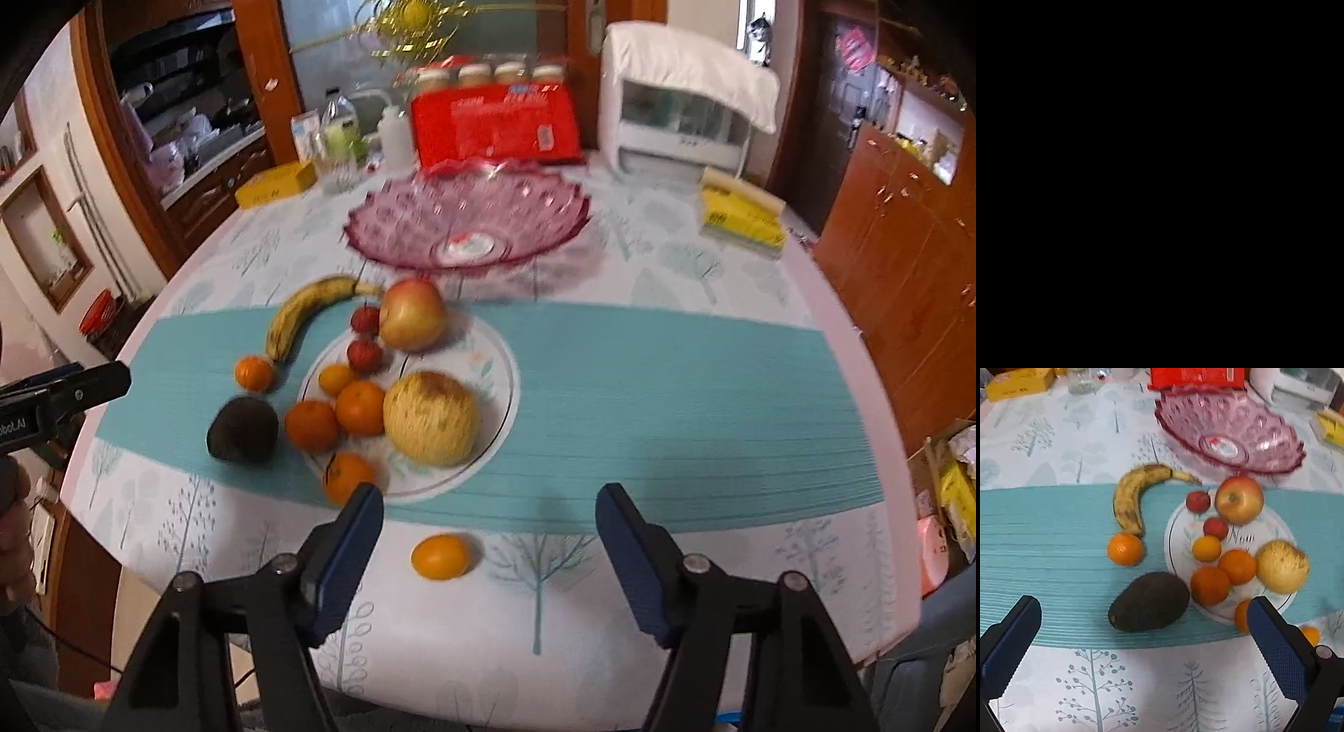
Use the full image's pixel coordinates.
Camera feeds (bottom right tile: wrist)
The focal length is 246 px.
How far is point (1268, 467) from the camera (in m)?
0.37
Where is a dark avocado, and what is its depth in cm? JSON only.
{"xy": [1149, 602], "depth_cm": 21.6}
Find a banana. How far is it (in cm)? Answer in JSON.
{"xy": [1132, 498], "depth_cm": 31.1}
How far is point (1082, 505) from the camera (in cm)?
33.3
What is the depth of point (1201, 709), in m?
0.20
